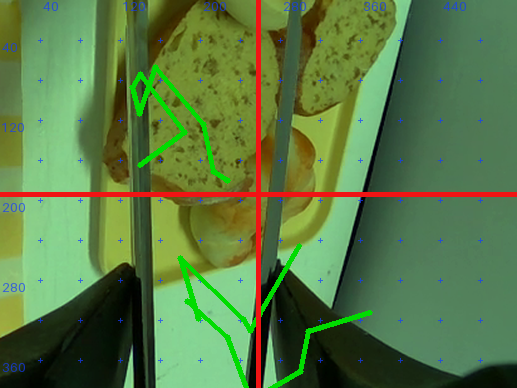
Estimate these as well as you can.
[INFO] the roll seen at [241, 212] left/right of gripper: right
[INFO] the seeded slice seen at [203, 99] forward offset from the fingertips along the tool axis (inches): 5.2
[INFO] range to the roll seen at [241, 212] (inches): 12.3
